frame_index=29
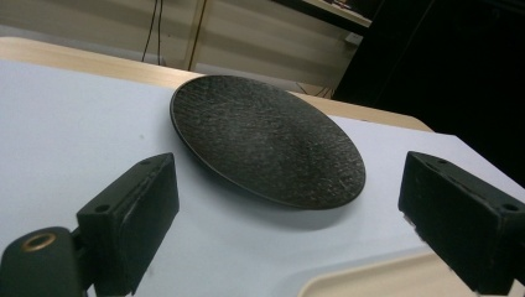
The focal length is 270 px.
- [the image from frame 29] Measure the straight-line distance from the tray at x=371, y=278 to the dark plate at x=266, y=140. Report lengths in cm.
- 16 centimetres
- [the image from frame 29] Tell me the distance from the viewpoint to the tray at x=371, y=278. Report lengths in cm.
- 20 centimetres
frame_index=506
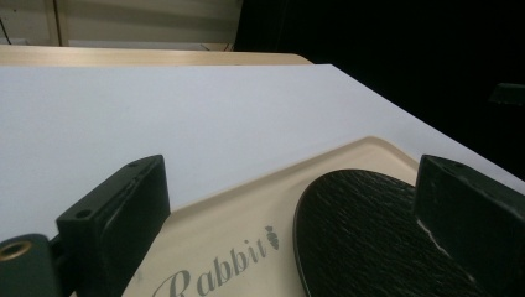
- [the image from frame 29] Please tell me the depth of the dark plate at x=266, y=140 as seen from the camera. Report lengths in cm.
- 28 centimetres
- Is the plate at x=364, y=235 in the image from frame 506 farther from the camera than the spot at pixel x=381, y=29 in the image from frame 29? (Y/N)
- N
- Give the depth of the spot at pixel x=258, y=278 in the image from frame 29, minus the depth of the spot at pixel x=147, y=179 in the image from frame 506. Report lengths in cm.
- 10 centimetres
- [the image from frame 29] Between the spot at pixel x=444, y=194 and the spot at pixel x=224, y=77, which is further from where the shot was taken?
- the spot at pixel x=224, y=77
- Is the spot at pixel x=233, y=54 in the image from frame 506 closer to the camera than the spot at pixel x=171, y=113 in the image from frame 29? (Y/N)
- N
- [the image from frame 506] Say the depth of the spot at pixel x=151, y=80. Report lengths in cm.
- 33 centimetres
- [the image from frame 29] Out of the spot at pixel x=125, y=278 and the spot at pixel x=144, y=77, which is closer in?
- the spot at pixel x=125, y=278
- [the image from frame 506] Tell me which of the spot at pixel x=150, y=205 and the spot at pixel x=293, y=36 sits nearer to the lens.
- the spot at pixel x=150, y=205
